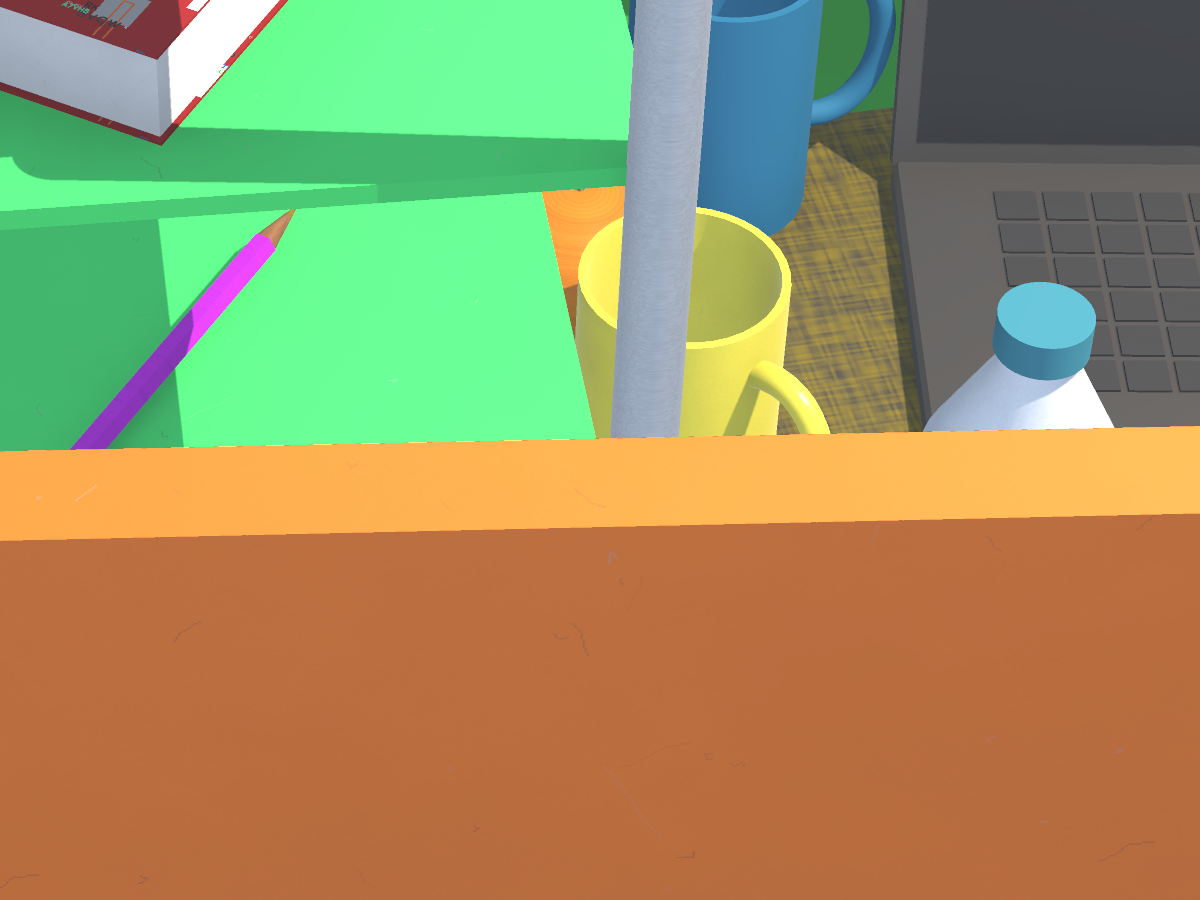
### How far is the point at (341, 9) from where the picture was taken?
103.4 cm

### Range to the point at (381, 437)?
115.5 cm

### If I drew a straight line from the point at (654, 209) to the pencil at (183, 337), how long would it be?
22.8 cm

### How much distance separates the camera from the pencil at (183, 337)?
117.0 cm

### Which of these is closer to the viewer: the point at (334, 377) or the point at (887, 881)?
The point at (887, 881)

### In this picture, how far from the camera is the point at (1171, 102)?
149.5 cm

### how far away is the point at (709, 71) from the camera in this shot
142.2 cm

